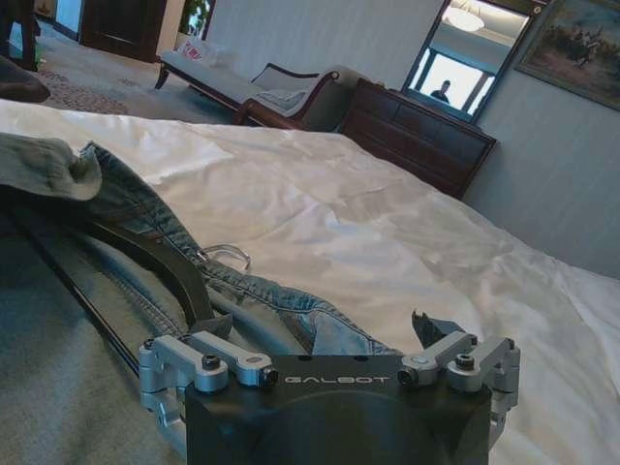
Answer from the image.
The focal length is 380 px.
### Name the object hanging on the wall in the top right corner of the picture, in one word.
Painting

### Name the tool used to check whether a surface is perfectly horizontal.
A spirit level

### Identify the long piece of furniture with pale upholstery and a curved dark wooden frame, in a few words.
A chaise longue

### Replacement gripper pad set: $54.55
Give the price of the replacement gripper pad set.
$54.55

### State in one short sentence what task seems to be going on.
A robot gripper seems to be handling a denim garment and a hanger on a bed.

### Looking at this photo, what's the depth of the denim at (116, 194)? A rough figure will do.
45 cm

